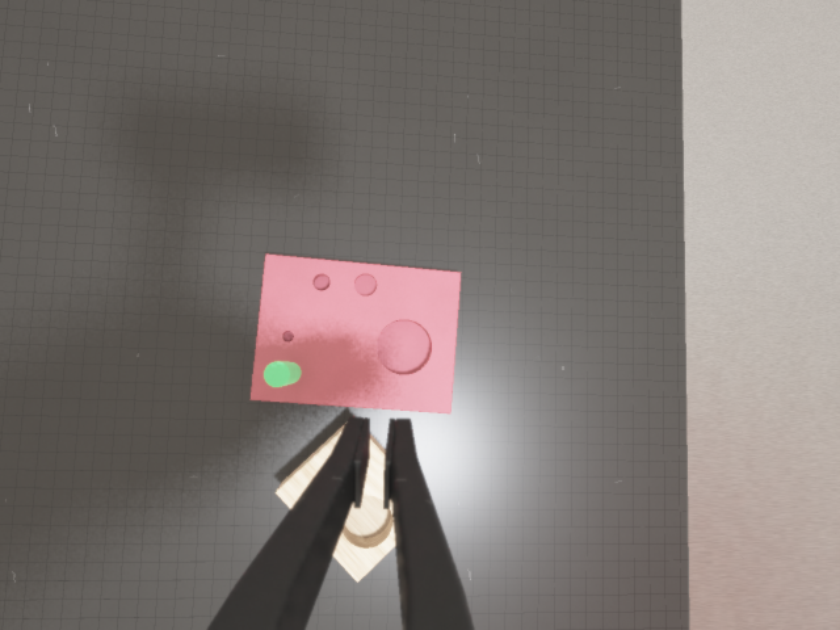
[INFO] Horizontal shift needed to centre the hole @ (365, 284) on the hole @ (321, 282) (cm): 2.4
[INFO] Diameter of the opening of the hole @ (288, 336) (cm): 0.6
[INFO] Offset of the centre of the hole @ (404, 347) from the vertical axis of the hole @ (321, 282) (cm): 5.7
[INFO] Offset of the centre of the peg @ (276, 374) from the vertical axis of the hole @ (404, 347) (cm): 6.3
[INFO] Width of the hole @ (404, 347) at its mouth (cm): 3.0
